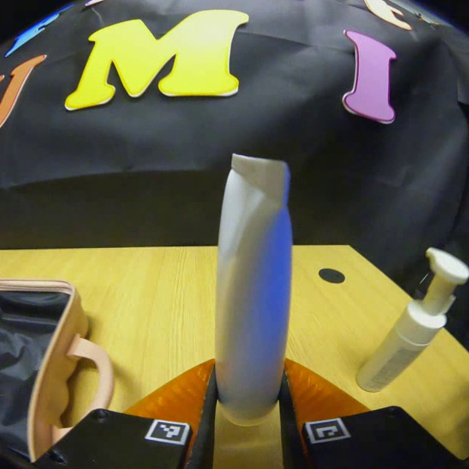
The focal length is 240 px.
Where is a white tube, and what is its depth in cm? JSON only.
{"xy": [255, 251], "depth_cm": 8.1}
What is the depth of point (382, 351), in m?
0.18
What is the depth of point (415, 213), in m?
0.53
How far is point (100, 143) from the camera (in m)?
0.31
